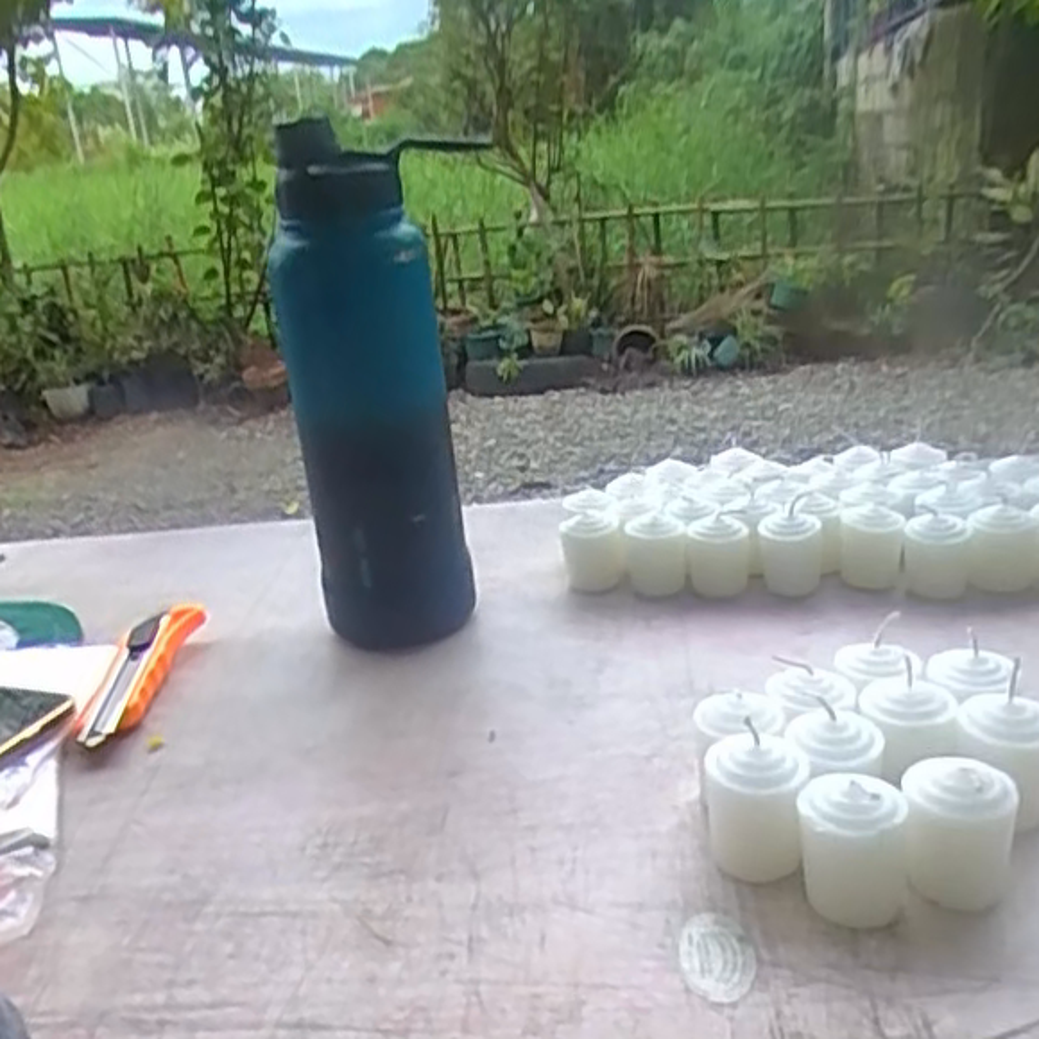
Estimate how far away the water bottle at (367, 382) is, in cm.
59.4
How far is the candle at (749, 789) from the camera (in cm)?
40.4
